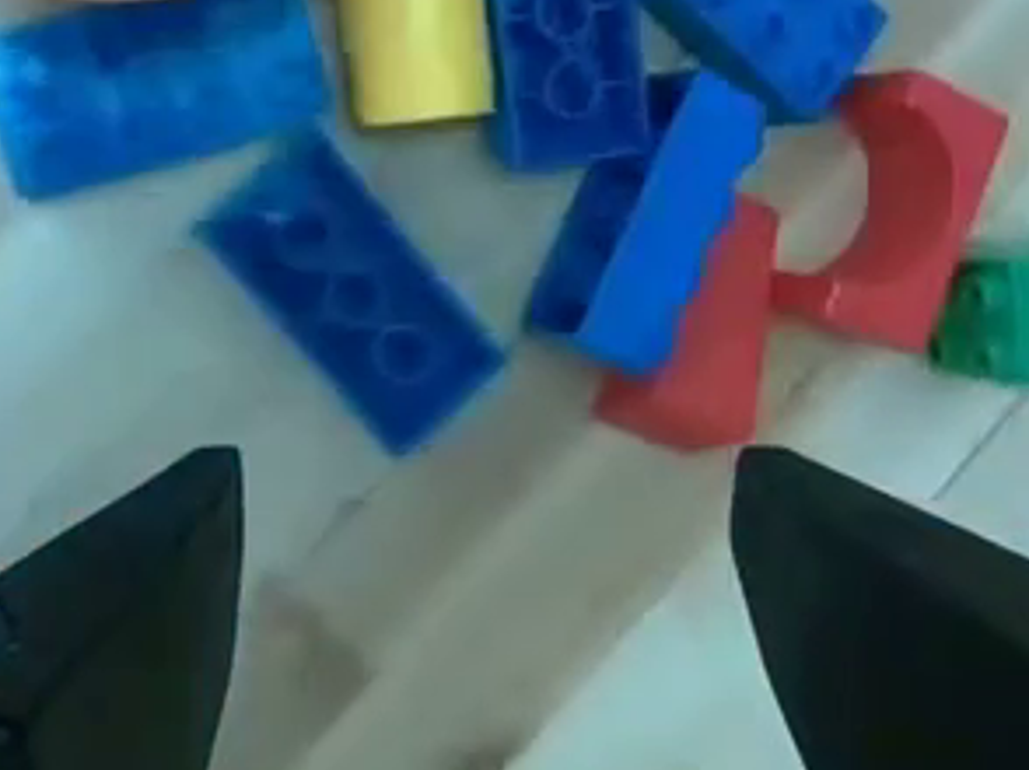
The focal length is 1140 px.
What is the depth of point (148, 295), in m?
0.242
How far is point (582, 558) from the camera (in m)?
0.278
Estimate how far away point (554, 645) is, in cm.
27.8
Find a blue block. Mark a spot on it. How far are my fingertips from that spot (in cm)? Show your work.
Where the fingertips would meet: at (479, 499), depth ≈ 11.0 cm
Blue block: at (306, 239), depth ≈ 23.0 cm
Forward = object depth - fingertip depth = 23.0 - 11.0 = 12.0 cm
Right of the fingertips ≈ -2.4 cm
Down from the fingertips ≈ -3.1 cm
Straight-line distance = √(forward² + right² + down²) = √(12.0² + (-2.4)² + (-3.1)²) = 12.6 cm
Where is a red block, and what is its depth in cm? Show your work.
Pixel: (929, 131)
Edges: (841, 335), (938, 79)
Apparent size = √((938 - 841)² + (335 - 79)²) = 274 px
Real size ≈ 6.2 cm
Distance from the camera = focal length · real size / apparent size = 1140 · 6.2 / 274 = 25.8 cm
